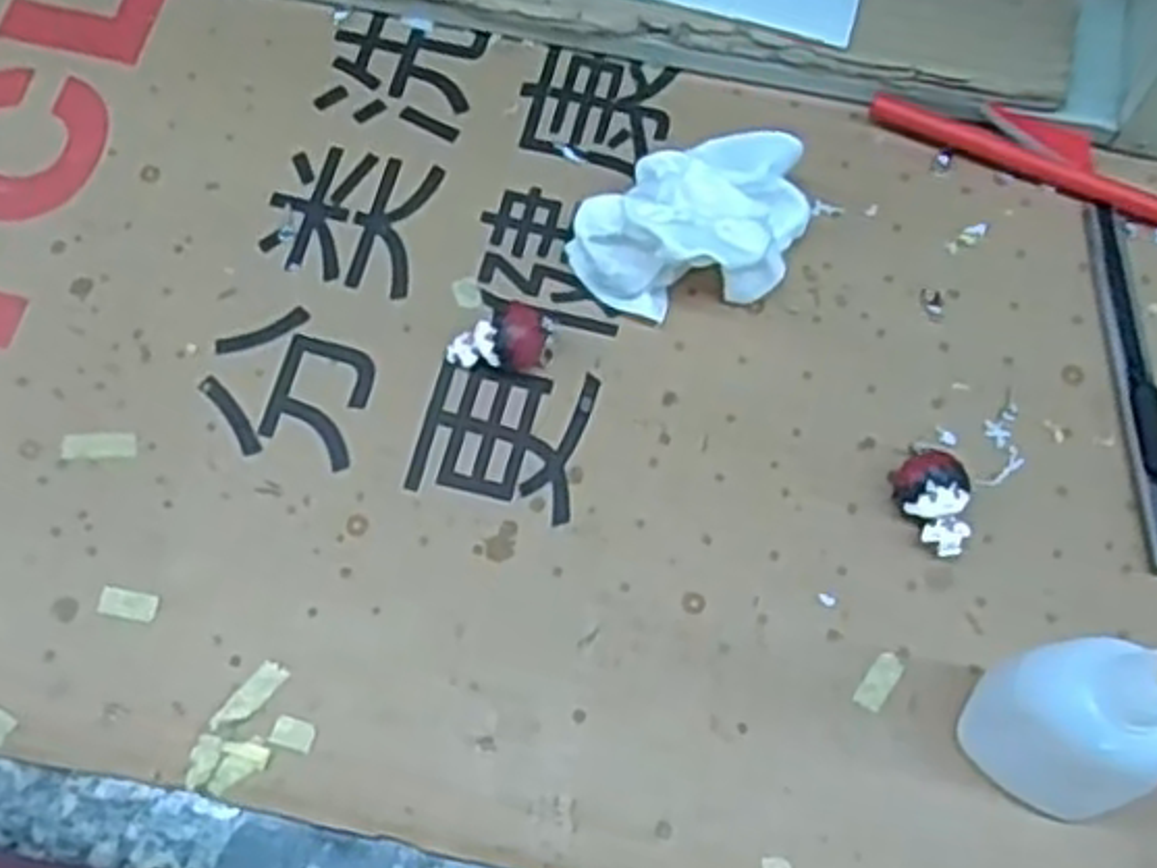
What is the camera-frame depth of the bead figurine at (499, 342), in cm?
37.1
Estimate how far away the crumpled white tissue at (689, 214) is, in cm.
37.7
